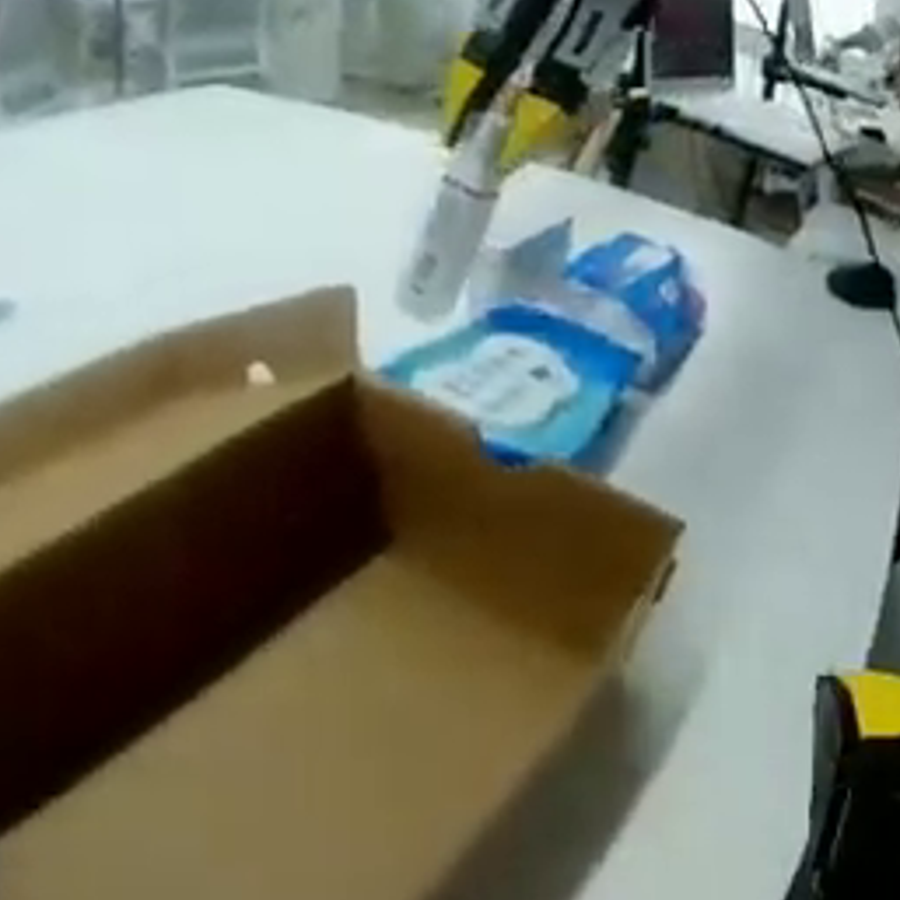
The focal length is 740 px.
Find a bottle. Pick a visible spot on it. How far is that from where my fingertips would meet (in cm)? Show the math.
Where the fingertips would meet: at (387, 645), depth ≈ 12.4 cm
Bottle: at (457, 225), depth ≈ 39.0 cm
Forward = object depth - fingertip depth = 39.0 - 12.4 = 26.6 cm
Right of the fingertips ≈ 3.2 cm
Down from the fingertips ≈ -12.2 cm
Distance = √(forward² + right² + down²) = √(26.6² + 3.2² + (-12.2)²) = 29.4 cm
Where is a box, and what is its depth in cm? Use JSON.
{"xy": [278, 639], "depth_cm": 29.3}
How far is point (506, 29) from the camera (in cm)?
36.1
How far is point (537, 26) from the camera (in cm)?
36.3
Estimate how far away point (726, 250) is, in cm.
74.2
